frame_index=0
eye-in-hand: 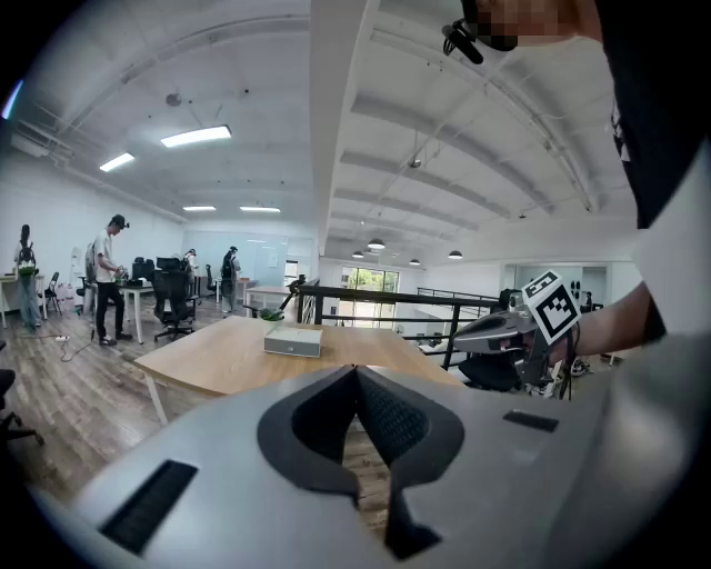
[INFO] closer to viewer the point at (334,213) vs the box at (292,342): the box at (292,342)
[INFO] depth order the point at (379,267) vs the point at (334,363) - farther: the point at (379,267)
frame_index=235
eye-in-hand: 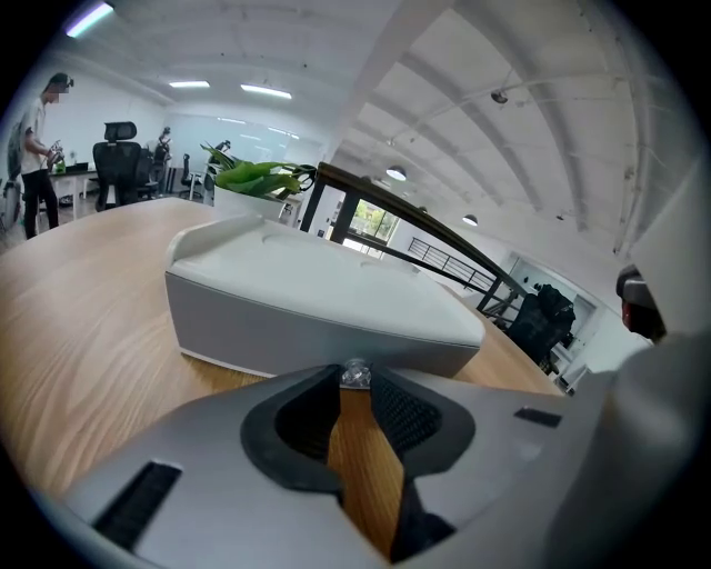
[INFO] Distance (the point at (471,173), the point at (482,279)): 3.57 m
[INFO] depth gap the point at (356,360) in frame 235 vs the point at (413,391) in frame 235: 0.04 m
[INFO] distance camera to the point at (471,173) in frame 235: 4.06 m
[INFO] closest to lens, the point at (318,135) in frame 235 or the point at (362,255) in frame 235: the point at (362,255) in frame 235
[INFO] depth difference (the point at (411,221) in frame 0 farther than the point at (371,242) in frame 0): 0.84 m
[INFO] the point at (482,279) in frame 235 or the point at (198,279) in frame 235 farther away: the point at (482,279) in frame 235
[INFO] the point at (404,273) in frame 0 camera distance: 7.10 m
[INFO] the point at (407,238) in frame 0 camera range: 6.87 m
